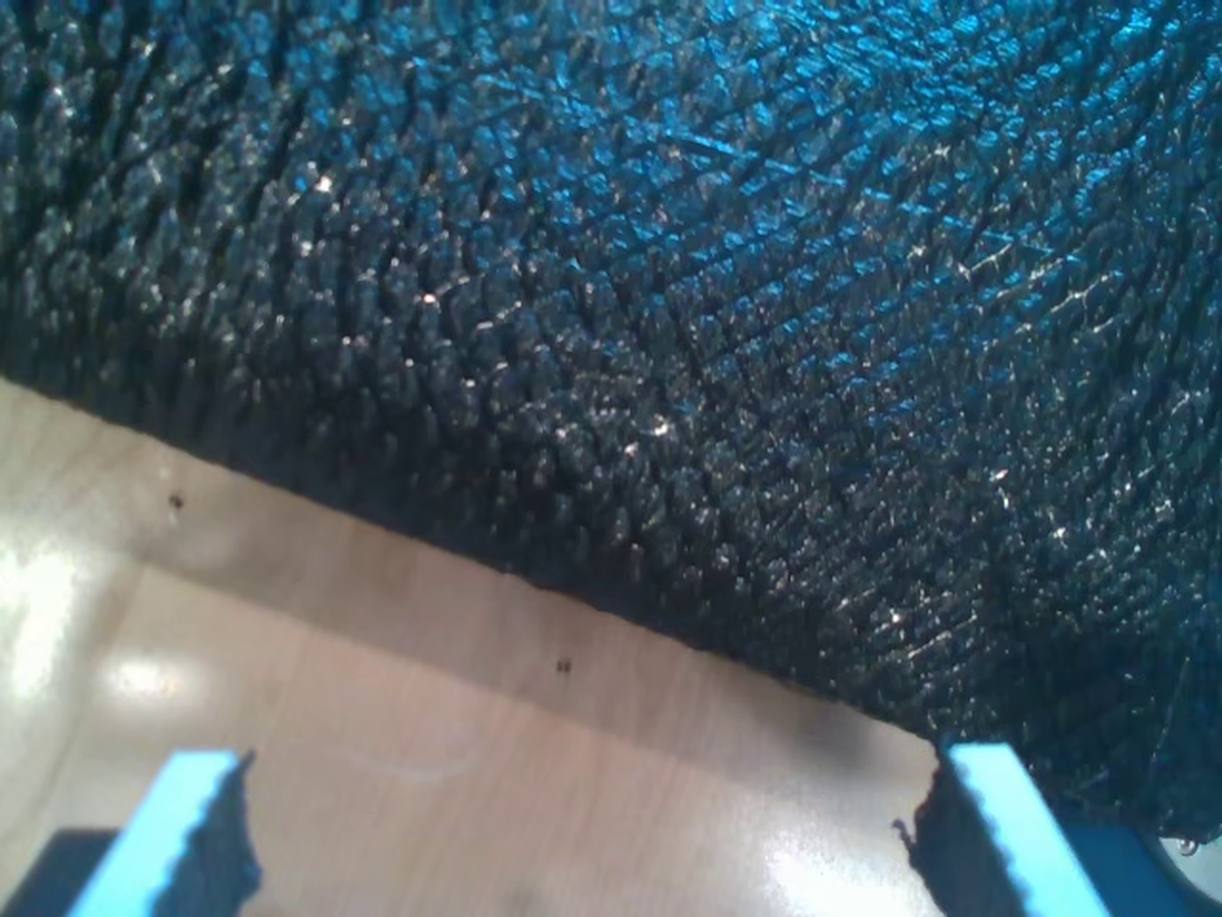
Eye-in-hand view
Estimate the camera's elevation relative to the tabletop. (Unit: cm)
The camera is at 31.9 centimetres.

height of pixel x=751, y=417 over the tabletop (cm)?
It's 9.7 centimetres up.

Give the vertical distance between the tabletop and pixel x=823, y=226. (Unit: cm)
It's 9.5 centimetres up.

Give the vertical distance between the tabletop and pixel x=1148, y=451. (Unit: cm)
It's 9.7 centimetres up.

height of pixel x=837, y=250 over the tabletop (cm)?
Its height is 9.5 centimetres.

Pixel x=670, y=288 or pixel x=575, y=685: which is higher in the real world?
Pixel x=670, y=288 is higher.

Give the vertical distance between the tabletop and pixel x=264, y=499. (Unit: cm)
Its height is 0.0 centimetres.

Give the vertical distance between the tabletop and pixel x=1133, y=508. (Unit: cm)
It's 9.8 centimetres up.

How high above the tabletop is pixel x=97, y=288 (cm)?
It's 9.1 centimetres up.

